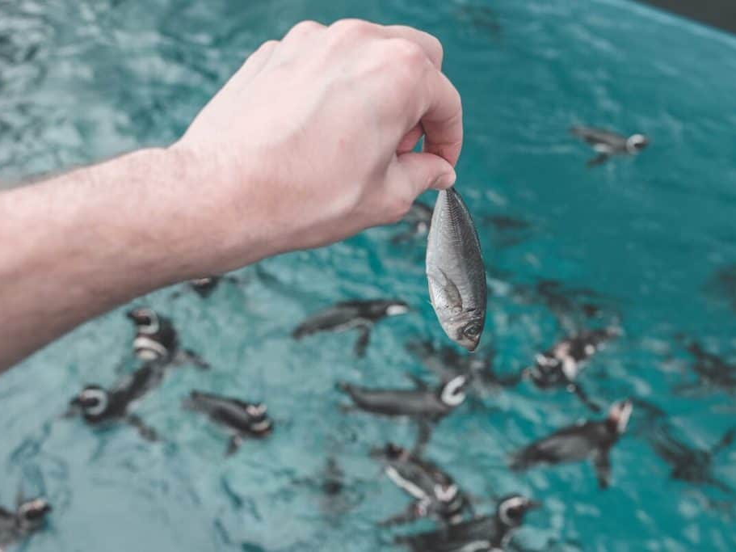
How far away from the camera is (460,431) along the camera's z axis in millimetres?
5498

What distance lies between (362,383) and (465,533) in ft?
4.61

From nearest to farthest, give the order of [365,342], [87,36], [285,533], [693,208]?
1. [285,533]
2. [365,342]
3. [693,208]
4. [87,36]

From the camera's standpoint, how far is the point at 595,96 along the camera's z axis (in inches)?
333

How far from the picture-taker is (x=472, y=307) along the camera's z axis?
7.52 ft

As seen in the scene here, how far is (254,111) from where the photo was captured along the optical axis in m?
1.89

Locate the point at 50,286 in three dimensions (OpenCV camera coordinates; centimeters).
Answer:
(-70, 2, 168)

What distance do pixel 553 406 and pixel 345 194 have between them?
163 inches

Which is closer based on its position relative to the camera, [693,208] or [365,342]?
[365,342]

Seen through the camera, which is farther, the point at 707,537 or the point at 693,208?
the point at 693,208

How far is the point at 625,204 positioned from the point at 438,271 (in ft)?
18.0

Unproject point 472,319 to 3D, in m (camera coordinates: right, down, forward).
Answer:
(0.31, 0.13, 2.30)

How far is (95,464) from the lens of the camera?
5140mm

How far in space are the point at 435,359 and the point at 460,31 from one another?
4971mm

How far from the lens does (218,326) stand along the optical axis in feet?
19.9

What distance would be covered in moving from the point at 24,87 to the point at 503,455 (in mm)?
6176

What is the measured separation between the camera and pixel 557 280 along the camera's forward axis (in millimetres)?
6546

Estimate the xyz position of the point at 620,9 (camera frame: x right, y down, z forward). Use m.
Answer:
(3.11, -3.29, 9.46)

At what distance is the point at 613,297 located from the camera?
6.44m

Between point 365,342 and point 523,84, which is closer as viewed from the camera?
point 365,342

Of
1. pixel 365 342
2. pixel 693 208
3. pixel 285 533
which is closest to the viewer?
pixel 285 533

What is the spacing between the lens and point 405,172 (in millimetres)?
2125

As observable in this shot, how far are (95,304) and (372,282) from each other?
15.6ft
